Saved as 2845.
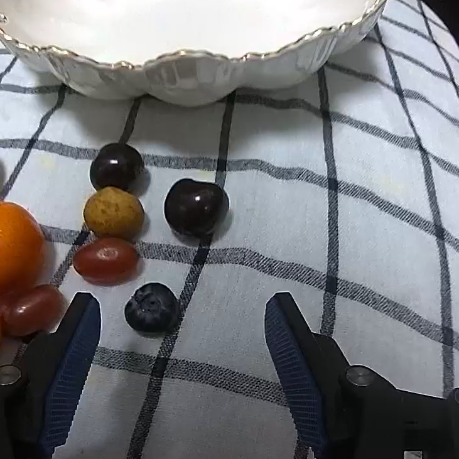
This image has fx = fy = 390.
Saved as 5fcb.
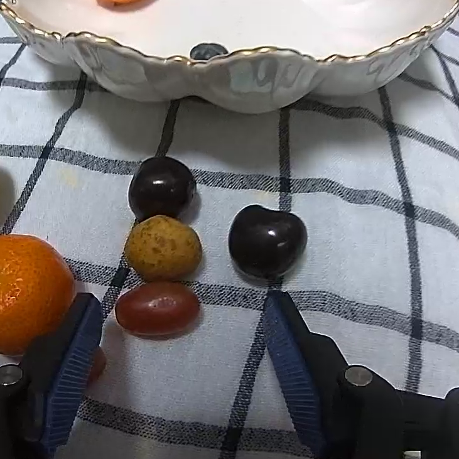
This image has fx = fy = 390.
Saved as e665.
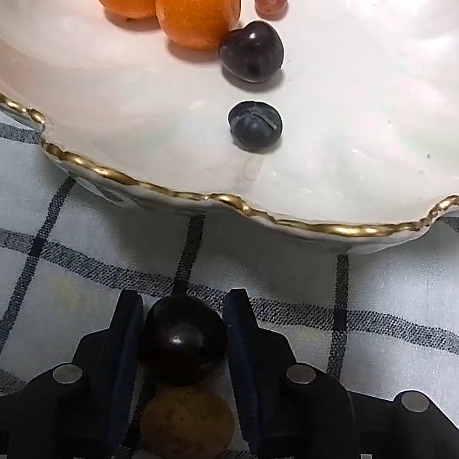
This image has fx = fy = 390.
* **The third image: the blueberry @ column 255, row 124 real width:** 20 millimetres
